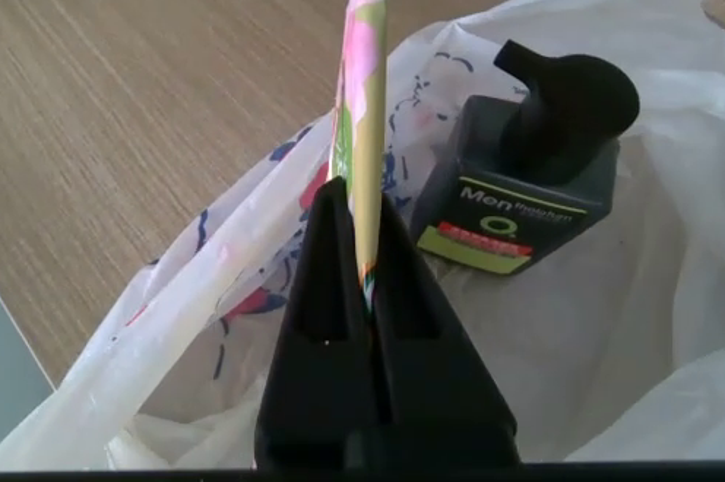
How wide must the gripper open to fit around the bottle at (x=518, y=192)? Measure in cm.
Approximately 6.1 cm
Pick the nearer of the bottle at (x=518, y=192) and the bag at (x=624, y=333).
The bottle
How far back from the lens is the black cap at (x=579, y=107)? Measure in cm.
Approximately 13.7 cm
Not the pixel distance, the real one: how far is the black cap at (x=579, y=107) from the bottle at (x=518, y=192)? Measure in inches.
Approximately 1.7 in
